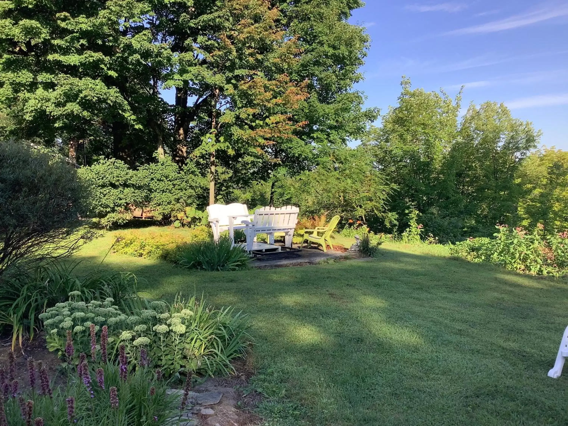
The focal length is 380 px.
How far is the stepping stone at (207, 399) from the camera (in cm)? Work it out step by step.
Edges: (196, 398), (222, 395)
Real span ≈ 17.3 cm
Span in the image = sqrt((222 - 196)^2 + (398 - 395)^2) = 26 px
Distance from the camera = focal length * real span / span in the image = 380 * 17.3 / 26 = 252.8 cm
